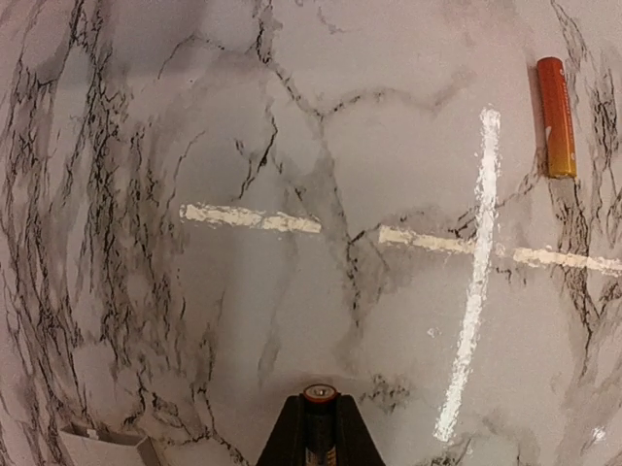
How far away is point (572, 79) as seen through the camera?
89 mm

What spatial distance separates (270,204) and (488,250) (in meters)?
0.071

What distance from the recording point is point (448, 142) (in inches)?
3.78

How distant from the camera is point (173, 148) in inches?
4.15

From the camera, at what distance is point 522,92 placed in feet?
0.302

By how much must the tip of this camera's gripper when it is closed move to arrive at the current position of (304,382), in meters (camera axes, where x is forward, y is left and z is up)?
(0.010, 0.005, 0.005)

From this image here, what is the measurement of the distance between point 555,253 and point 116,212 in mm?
160

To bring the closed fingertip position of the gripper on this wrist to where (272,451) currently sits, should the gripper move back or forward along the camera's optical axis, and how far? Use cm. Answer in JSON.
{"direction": "back", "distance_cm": 3.1}

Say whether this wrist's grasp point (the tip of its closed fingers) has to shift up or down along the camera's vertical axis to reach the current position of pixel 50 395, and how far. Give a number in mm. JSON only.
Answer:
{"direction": "down", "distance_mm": 27}

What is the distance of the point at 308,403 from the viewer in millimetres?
88

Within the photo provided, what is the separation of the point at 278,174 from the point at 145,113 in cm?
6.0

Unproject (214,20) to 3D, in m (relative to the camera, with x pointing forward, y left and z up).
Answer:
(0.103, 0.040, 0.085)

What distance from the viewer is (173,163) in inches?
4.16

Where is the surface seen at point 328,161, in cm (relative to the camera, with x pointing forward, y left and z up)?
(10.0, -0.4, 2.4)

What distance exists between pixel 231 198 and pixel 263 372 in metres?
0.059

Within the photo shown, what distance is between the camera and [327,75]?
0.099 metres

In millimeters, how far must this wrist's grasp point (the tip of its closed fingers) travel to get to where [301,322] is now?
29

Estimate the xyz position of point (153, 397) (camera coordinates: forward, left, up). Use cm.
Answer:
(10.9, 6.5, -6.3)

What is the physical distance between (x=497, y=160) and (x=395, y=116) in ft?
0.121

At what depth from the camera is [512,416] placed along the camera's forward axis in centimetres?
9.5

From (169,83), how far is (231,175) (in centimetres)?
4.6

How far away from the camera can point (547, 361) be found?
93 mm
